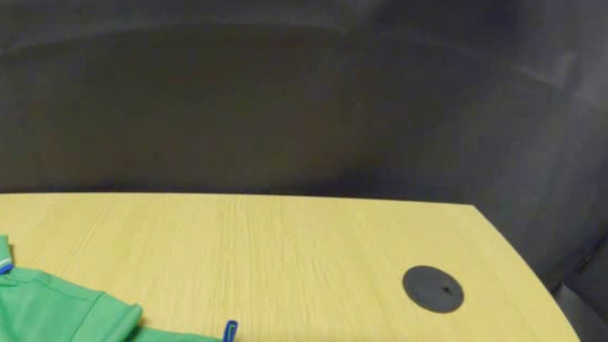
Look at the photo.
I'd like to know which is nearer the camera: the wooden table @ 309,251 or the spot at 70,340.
The spot at 70,340.
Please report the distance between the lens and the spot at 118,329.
Approx. 0.155 m.
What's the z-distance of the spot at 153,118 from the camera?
Approx. 0.298 m.
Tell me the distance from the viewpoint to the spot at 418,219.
Approx. 0.351 m.
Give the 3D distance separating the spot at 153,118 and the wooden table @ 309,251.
Approx. 0.194 m.
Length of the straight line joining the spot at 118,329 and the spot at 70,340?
Approx. 0.032 m.
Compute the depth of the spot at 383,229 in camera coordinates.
Approx. 0.321 m.
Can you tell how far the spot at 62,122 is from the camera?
Approx. 0.278 m.
